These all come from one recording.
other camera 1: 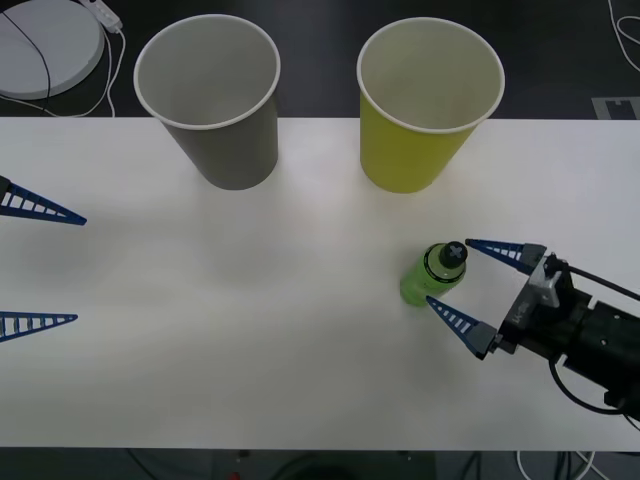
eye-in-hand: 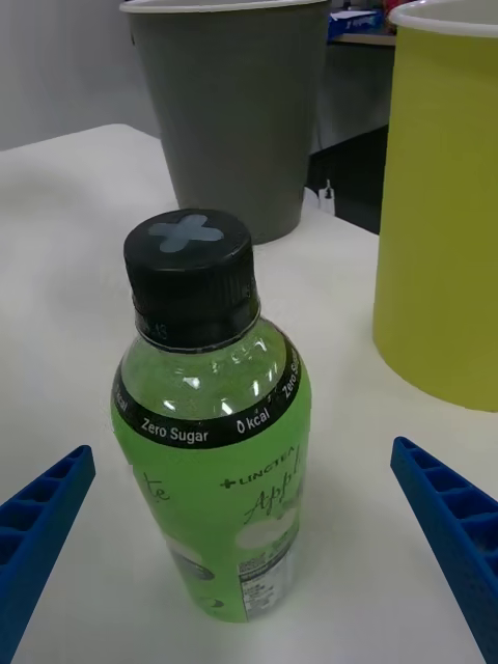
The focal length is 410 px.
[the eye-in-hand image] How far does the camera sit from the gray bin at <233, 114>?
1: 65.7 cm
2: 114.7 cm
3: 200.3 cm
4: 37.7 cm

4

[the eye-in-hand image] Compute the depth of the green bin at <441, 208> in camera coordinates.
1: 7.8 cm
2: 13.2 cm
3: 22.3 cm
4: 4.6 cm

3

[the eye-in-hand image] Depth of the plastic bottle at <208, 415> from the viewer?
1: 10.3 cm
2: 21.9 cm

1

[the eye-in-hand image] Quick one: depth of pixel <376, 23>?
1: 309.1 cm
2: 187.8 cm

2

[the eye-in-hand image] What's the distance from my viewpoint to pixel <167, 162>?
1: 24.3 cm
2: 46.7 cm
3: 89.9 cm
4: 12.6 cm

2

